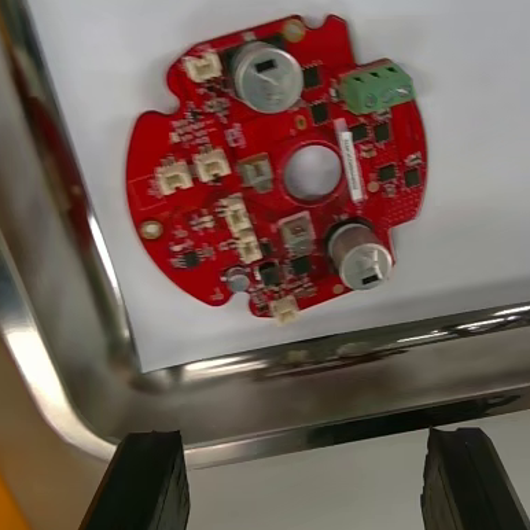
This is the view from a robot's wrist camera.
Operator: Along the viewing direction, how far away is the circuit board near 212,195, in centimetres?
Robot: roughly 16 centimetres
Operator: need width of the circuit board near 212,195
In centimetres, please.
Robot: roughly 9 centimetres
